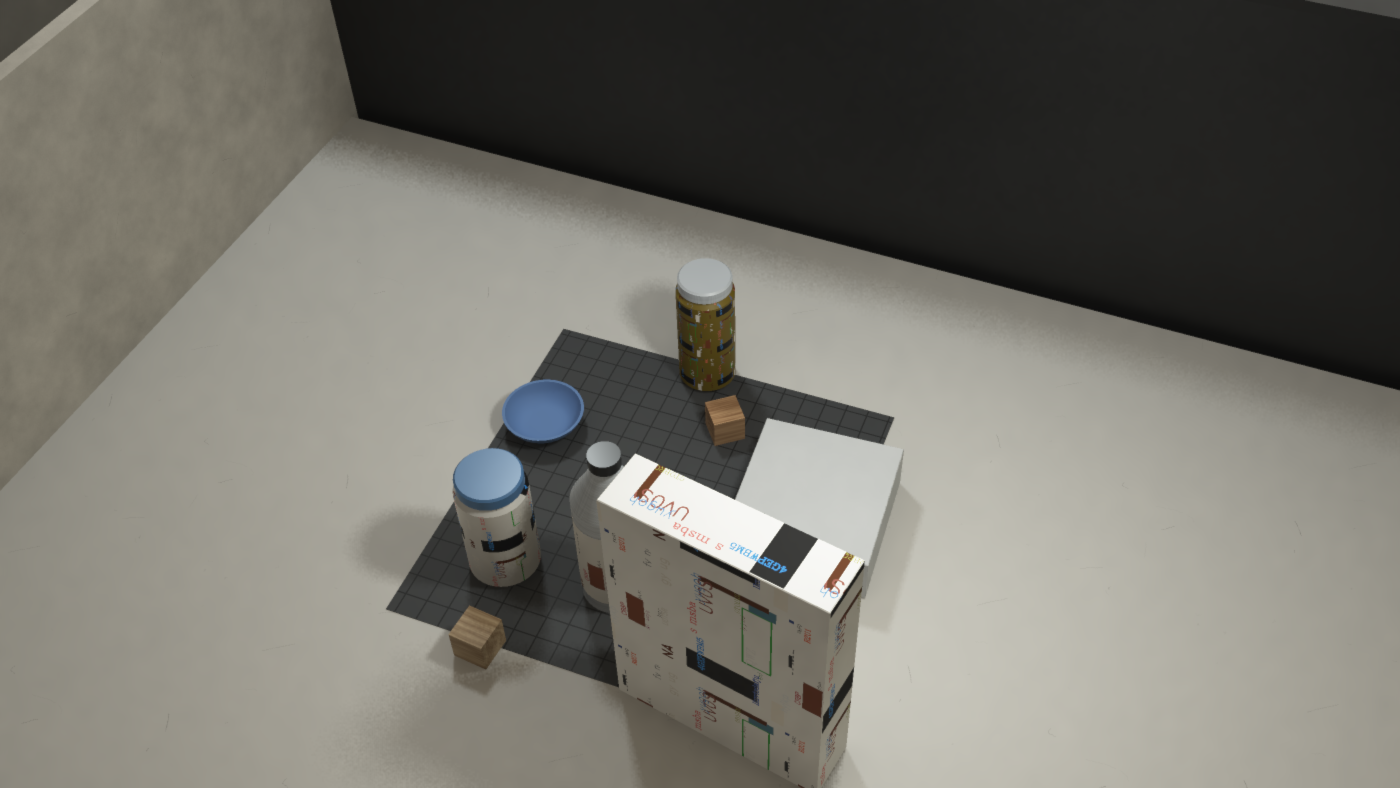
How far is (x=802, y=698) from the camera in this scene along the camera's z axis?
1.172m

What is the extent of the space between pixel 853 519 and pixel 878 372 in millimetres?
253

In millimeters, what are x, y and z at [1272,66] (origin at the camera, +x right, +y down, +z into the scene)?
(538, -308, 1387)

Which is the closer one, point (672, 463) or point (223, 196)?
point (672, 463)

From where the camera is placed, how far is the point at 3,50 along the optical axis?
131.73 inches

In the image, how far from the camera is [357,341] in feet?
5.450

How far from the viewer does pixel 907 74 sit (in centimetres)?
155.9

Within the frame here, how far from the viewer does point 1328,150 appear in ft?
4.674

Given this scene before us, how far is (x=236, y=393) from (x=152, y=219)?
21.7 cm

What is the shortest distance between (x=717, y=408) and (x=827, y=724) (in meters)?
0.427

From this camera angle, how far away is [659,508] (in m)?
1.135

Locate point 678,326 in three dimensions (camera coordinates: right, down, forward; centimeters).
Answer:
(-2.2, -7.1, 154.4)

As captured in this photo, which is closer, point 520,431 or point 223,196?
point 520,431

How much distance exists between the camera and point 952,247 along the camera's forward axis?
5.582 ft

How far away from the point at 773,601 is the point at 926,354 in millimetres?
597

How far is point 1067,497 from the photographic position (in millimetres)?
1488

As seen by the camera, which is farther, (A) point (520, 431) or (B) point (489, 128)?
(B) point (489, 128)
